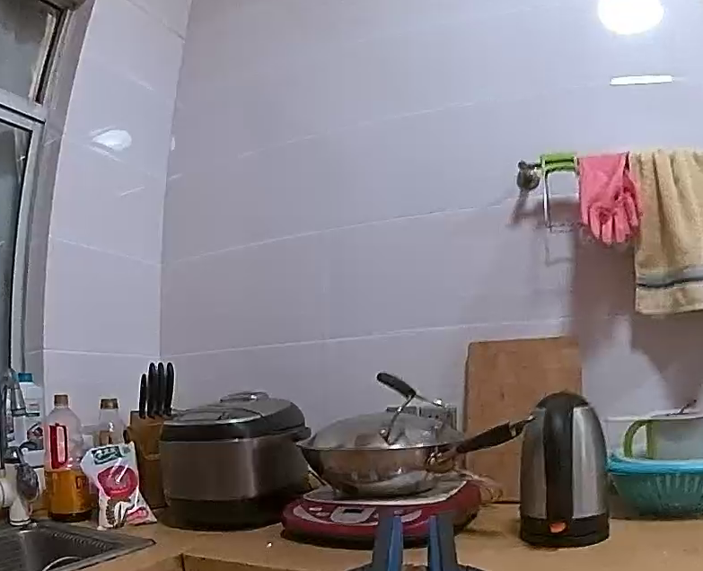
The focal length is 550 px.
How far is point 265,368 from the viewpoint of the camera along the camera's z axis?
145.5 centimetres

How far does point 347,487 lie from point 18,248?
1108 millimetres

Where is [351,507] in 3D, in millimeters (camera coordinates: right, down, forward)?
(-4, 367, 869)

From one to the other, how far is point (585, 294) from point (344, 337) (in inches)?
23.19

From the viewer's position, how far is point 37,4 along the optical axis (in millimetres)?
1453

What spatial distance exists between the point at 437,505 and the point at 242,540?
0.352 meters

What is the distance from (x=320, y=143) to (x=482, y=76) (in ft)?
1.540

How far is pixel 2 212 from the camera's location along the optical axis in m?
1.335

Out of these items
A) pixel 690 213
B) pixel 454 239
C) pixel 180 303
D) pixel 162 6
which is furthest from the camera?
pixel 162 6

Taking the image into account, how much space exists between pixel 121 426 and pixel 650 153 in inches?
51.28

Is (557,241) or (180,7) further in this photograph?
(180,7)

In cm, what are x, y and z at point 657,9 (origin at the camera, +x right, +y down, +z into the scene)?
(76.6, -78.5, 118.5)

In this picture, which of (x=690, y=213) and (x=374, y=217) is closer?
(x=690, y=213)

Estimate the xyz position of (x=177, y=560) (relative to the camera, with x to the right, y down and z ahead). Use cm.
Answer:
(-29.7, 43.1, 79.2)

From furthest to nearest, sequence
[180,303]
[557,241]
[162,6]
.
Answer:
[162,6] > [180,303] > [557,241]

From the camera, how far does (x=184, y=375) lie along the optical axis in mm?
1573

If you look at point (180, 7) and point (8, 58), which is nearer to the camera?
point (8, 58)

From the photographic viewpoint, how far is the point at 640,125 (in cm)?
115.7

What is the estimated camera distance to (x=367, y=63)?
1499mm

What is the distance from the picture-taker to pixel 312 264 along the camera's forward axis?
4.760 ft

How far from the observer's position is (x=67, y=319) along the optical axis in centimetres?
133.0

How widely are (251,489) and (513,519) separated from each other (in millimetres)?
488

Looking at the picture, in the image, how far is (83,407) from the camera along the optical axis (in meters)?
1.320
